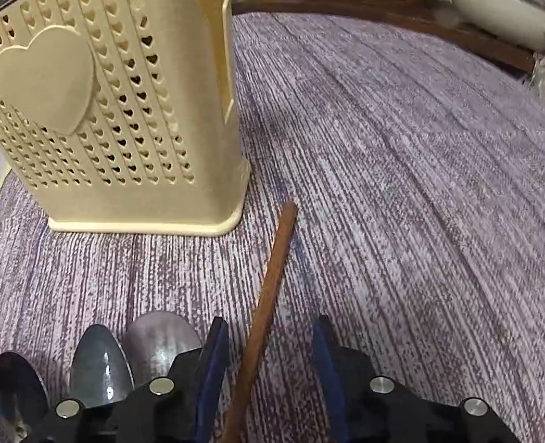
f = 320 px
camera-to-pixel (100, 415) distance (centimeters) ... 6.5
farther-by pixel (83, 57) vs pixel (121, 412) (centimeters) ... 2.5
camera depth of pixel (378, 218) (centimeters) ... 16.4
true distance pixel (378, 218) to pixel (121, 412) (centimeters) ... 14.6
